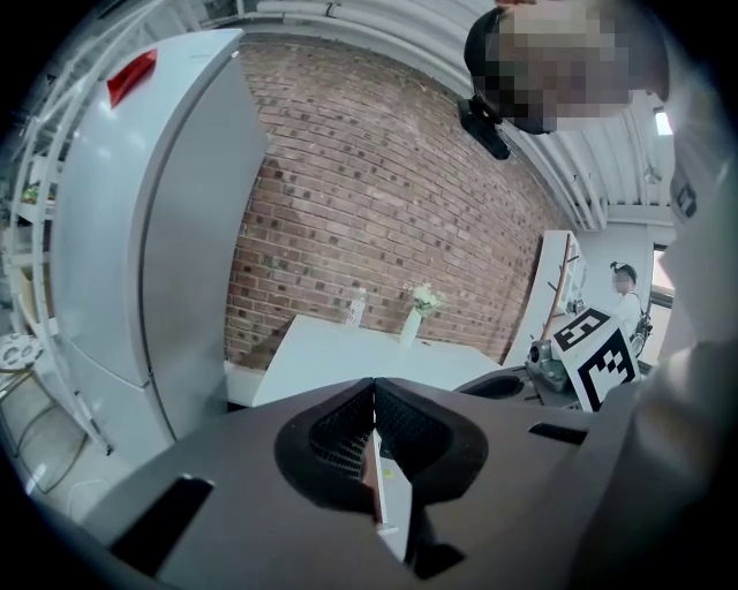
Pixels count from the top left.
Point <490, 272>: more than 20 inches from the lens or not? yes
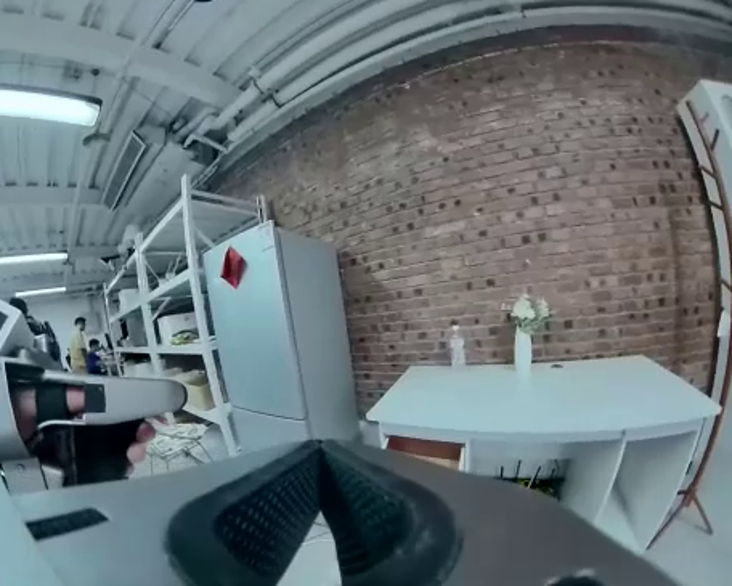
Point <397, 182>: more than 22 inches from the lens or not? yes
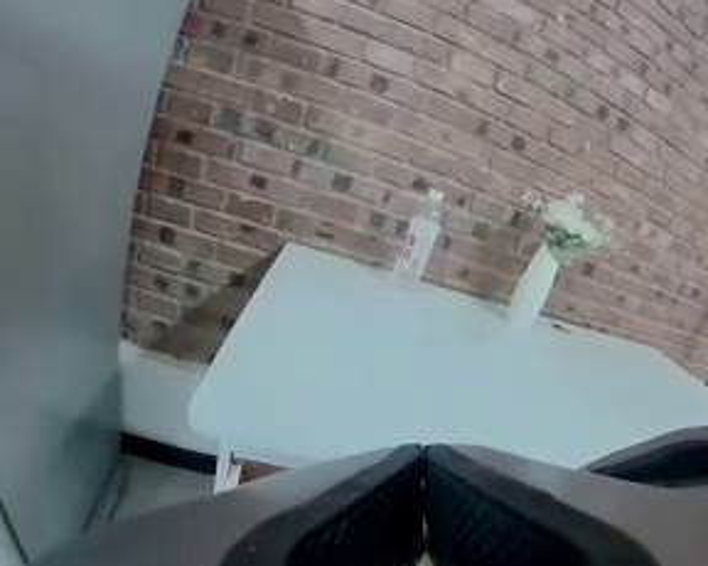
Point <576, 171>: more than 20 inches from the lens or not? yes
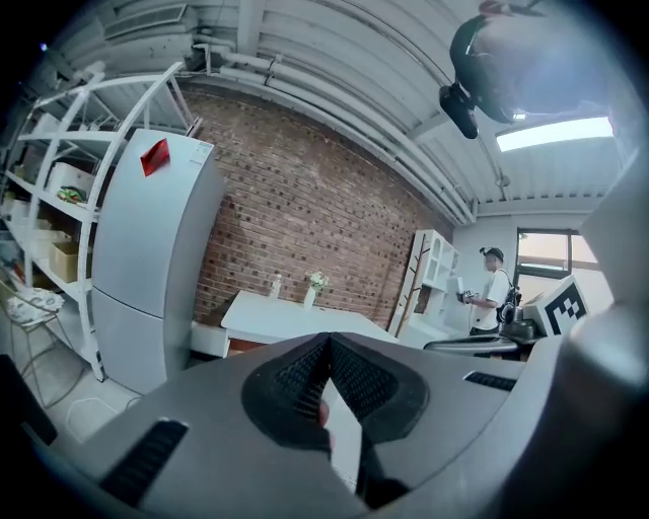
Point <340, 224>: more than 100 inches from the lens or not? no
